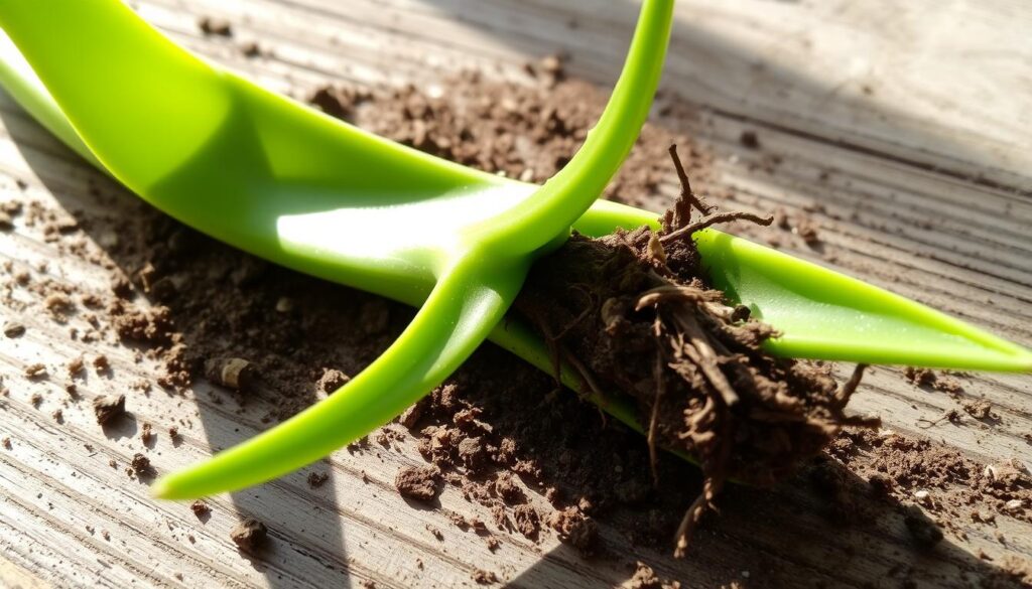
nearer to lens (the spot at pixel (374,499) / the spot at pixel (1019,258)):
the spot at pixel (374,499)
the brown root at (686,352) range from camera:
201 mm
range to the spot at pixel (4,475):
223 mm
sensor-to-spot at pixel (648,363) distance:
206 mm
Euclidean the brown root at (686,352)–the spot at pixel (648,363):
8 mm
